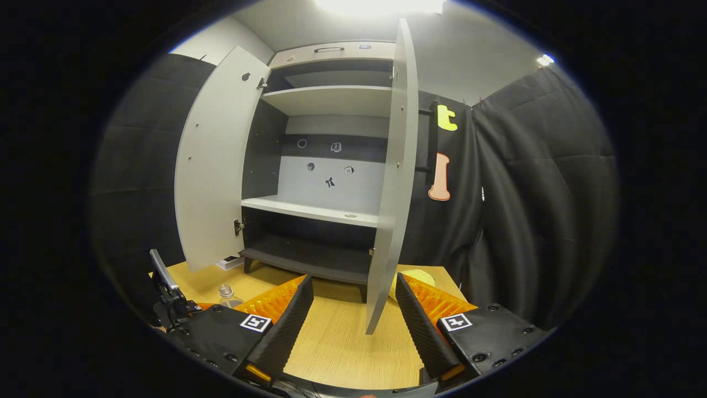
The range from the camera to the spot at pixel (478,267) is 31.9 inches.
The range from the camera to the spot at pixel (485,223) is 33.7 inches.
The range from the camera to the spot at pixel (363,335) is 13.5 inches.
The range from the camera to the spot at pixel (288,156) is 31.9 inches.
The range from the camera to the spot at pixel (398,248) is 8.6 inches.
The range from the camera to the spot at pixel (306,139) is 31.0 inches.
